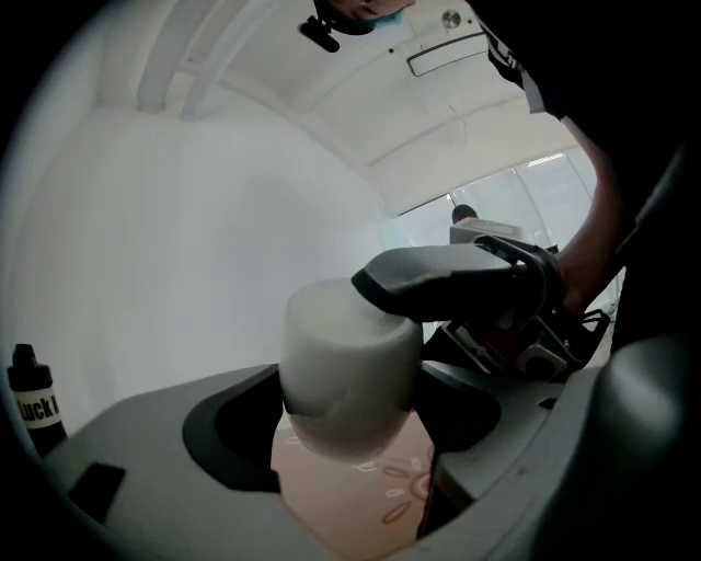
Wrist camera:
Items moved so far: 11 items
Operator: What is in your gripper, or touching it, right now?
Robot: A white, rounded cup-like object
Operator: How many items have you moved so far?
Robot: You have moved 11 items so far.
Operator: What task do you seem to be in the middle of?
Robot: Handling a white cup-like object
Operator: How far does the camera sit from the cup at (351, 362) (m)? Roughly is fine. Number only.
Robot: 0.06
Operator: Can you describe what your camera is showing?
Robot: A fisheye view shows a white, rounded cup-like object at the gripper above a pinkish surface with a petal pattern, with a black bottle to the left, a person's arm on the right, and a white-walled room behind.
